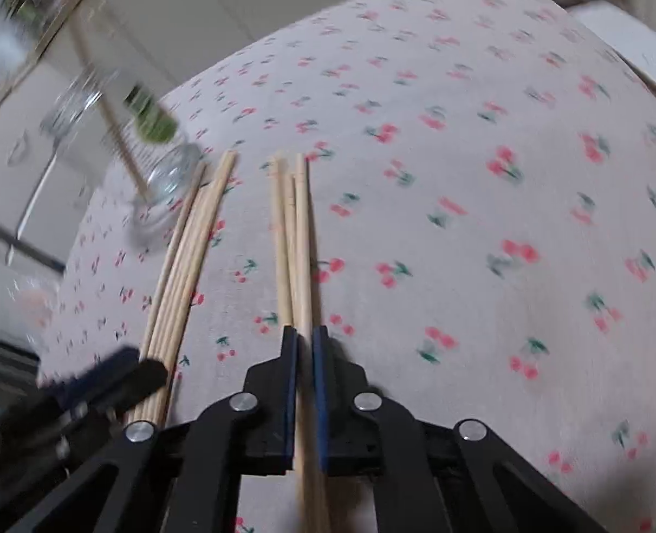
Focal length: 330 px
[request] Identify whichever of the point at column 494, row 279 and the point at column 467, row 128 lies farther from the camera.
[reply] the point at column 467, row 128
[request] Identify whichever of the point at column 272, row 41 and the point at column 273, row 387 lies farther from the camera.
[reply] the point at column 272, row 41
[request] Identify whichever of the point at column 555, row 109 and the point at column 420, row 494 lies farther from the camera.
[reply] the point at column 555, row 109
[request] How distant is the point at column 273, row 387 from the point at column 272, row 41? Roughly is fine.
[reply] around 32 centimetres
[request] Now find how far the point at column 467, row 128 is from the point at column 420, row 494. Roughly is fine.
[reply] around 15 centimetres
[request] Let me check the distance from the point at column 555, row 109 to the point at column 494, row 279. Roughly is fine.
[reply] around 10 centimetres
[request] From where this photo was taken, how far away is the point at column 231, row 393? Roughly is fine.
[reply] around 14 centimetres
